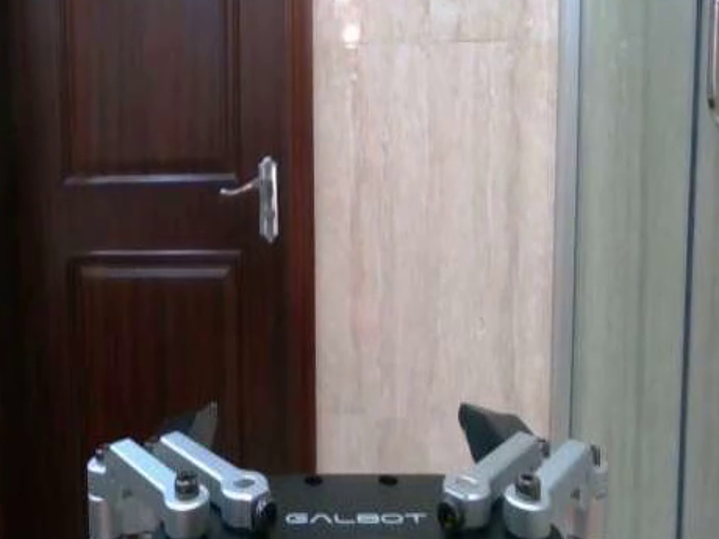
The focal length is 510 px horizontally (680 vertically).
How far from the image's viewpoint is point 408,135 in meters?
1.083

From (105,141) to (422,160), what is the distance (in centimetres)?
76.1

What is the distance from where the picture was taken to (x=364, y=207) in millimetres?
1094

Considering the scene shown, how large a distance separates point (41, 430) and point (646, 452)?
1.321m

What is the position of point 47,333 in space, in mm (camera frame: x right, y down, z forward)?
(-789, 122, 1225)

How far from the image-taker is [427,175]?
3.574ft

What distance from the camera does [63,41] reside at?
3.840 ft

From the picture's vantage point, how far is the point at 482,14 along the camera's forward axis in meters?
1.066

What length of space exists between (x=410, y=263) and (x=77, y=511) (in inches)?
38.32

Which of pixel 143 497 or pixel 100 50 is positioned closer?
pixel 143 497

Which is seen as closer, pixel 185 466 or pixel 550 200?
pixel 185 466

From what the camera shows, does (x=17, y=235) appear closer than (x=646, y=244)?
No

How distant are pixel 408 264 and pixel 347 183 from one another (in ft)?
0.601

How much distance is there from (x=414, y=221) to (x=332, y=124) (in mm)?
233

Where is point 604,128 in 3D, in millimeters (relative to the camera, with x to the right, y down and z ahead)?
(465, -203, 1020)

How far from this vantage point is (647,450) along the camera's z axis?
0.810m

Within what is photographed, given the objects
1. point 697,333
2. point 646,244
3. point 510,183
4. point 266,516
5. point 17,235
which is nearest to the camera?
point 266,516

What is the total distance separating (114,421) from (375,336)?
688 millimetres

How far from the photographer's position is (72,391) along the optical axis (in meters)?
1.239

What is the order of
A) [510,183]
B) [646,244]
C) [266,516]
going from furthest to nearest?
[510,183] > [646,244] > [266,516]

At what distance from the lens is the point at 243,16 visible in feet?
3.815

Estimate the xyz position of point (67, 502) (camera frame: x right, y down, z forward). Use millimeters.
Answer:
(-753, 451, 1264)

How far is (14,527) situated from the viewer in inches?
47.80
